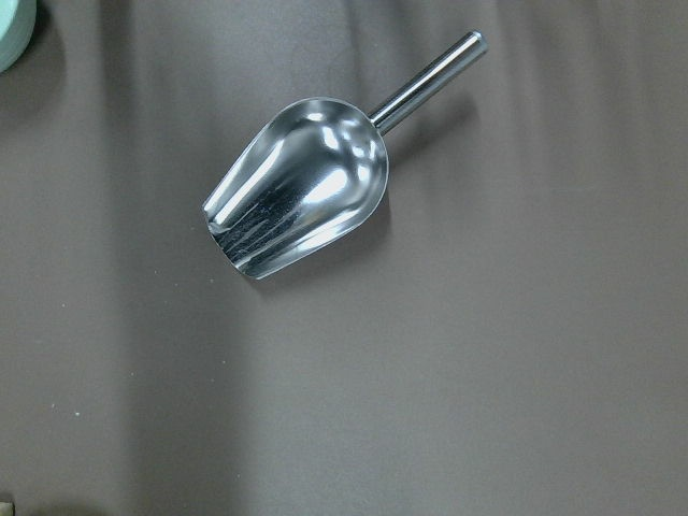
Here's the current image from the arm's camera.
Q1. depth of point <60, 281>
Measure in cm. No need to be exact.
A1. 38 centimetres

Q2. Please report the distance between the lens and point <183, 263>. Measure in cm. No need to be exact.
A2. 38 centimetres

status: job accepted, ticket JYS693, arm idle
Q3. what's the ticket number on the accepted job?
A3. The ticket is JYS693.

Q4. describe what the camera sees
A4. A shiny metal scoop lies on a plain grey-brown surface, with part of a mint-green object at the top left corner and a small bit of something pale at the bottom left.

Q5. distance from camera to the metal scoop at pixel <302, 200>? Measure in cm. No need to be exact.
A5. 36 centimetres

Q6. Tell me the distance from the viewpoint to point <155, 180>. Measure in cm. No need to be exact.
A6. 38 centimetres

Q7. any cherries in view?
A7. no, none visible

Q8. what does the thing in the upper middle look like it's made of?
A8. shiny metal, likely stainless steel

